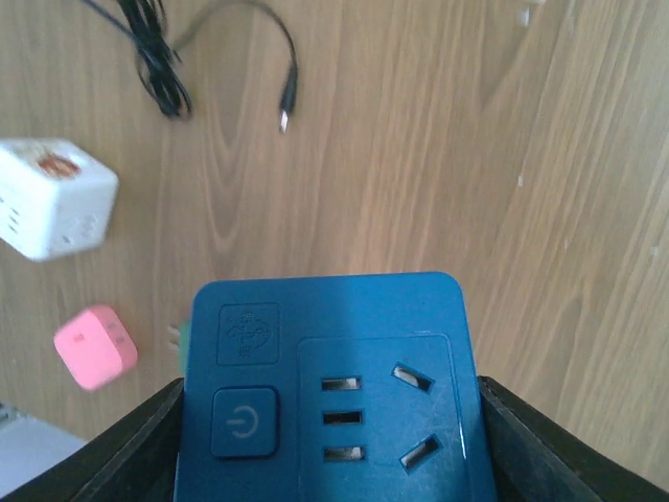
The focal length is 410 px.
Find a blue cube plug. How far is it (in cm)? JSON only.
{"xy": [332, 391], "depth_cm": 8.0}
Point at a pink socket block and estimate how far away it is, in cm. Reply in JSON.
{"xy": [94, 344], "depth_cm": 31.8}
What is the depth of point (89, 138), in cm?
28.9
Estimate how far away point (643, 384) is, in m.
0.203
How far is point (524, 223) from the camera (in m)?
0.204
